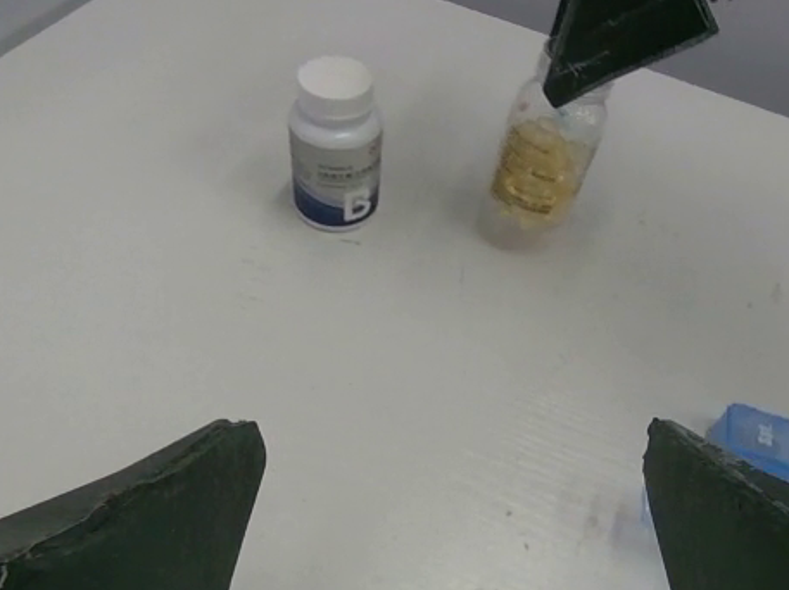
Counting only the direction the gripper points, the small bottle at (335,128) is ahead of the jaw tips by 22.8 centimeters.
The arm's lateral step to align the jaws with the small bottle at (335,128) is 6.0 centimeters left.
